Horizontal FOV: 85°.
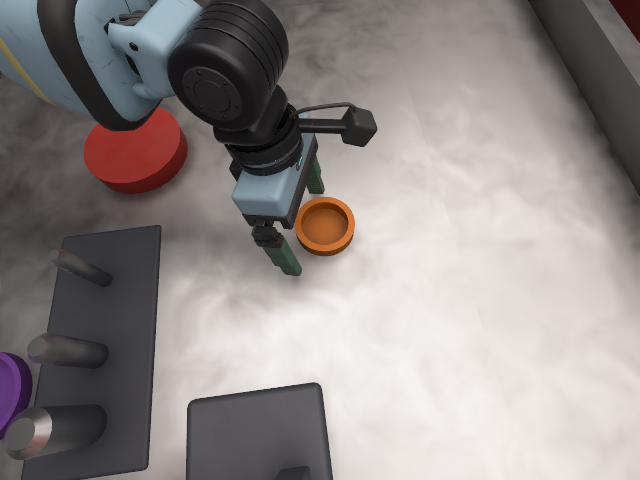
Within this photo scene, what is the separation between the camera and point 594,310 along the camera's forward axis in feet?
1.473

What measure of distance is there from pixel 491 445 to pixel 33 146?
2.353 ft

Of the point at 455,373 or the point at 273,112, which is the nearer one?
the point at 273,112

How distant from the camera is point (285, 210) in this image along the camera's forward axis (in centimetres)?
31.4

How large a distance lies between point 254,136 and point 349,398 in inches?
11.16

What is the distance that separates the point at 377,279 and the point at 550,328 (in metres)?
0.229

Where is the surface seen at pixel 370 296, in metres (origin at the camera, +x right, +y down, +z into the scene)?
(0.060, 0.068, 0.420)

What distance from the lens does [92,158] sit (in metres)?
0.480

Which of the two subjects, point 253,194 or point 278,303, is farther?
point 278,303

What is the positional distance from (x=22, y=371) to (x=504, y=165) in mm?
681

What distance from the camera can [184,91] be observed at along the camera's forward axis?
0.245 meters

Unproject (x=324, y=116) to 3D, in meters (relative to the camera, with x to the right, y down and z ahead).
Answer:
(0.007, -0.187, 0.531)

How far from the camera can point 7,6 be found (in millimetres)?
208

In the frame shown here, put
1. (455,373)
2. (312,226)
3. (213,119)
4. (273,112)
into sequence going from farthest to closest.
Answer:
(312,226) → (455,373) → (273,112) → (213,119)

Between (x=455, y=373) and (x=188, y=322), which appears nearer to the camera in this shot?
(x=455, y=373)

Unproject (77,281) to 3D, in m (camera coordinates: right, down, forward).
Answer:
(-0.301, 0.051, 0.436)

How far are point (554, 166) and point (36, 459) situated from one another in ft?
2.465

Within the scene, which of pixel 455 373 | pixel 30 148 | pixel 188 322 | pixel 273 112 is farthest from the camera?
pixel 30 148

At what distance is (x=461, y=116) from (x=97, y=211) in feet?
1.871

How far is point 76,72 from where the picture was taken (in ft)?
0.741

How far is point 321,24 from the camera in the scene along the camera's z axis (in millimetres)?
613

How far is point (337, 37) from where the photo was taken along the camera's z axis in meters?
0.599

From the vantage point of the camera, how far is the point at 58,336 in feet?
1.092
